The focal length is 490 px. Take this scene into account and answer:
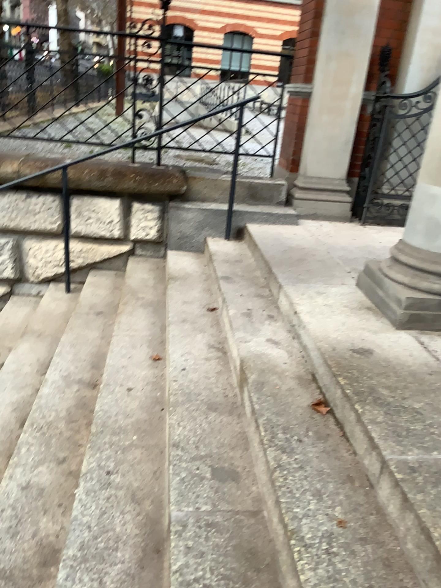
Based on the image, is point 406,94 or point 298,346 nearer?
point 298,346

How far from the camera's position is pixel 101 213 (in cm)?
419

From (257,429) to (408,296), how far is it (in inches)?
42.3

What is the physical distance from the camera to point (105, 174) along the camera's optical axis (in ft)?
13.2

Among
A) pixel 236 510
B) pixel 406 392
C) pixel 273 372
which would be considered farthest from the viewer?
pixel 273 372

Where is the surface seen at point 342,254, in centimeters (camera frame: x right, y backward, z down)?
(87, -346, -23)

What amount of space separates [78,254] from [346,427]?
308cm

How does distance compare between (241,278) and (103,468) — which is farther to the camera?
(241,278)

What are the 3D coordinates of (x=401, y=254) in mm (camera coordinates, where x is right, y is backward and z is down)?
(929, -2477, -166)

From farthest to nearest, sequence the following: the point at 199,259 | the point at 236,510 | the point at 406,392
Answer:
the point at 199,259, the point at 406,392, the point at 236,510

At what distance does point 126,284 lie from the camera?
3.76 meters

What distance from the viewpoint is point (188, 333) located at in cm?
274

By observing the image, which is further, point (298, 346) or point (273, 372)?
point (298, 346)

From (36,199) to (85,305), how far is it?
41.4 inches

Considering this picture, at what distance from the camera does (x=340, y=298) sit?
268 cm

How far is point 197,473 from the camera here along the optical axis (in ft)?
5.70

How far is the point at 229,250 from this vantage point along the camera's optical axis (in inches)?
147

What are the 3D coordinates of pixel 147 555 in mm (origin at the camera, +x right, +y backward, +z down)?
(-234, -1564, 864)

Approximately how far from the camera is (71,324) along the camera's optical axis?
344cm

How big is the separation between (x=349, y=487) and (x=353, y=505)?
77 mm

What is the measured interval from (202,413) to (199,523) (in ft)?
1.85

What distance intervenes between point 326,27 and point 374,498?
3.74 meters

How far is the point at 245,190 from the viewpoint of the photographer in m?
4.32
